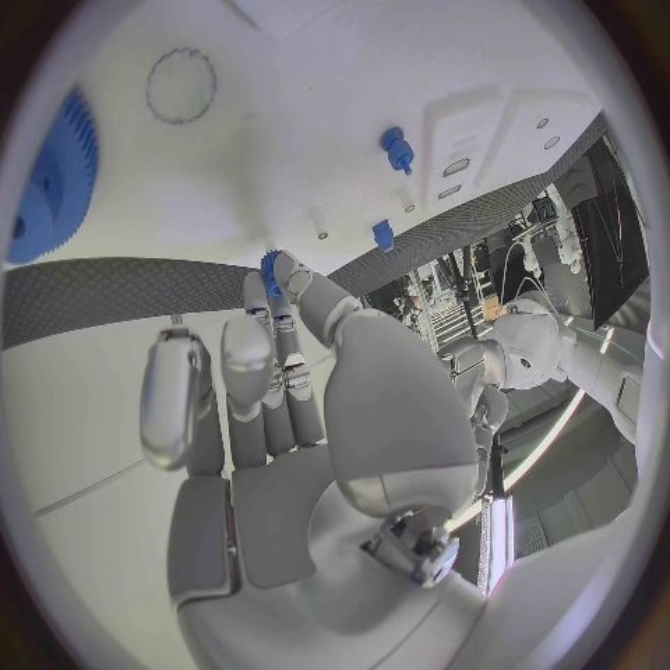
* **pixel <338, 189> to pixel <214, 254> straight line (mm):** 100
* **distance camera to pixel <320, 212> (mm):** 129
* **range to pixel <338, 189> (mm):** 117
* **nearer the camera, pixel <251, 215> or pixel <172, 304>:** pixel <251, 215>
* **pixel <253, 219> range from camera (mm):** 111
